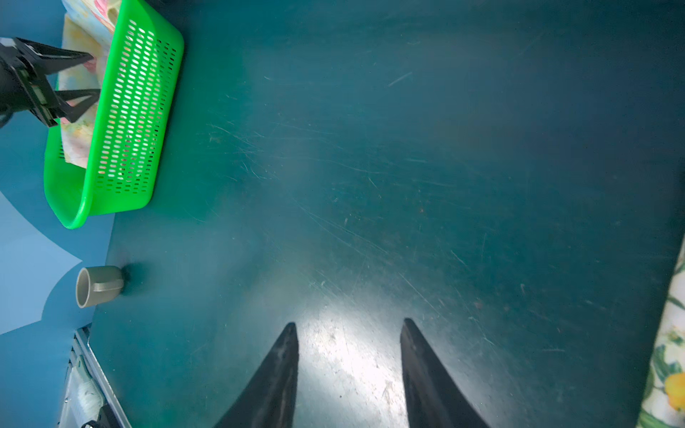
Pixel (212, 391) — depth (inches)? ~12.6 in
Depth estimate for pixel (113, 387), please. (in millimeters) ~458 mm
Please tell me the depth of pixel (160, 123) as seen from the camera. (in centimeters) ~41.5 cm
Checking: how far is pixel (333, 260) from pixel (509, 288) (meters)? ~0.149 m
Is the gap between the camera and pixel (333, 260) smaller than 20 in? yes
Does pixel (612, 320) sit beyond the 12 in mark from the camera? no
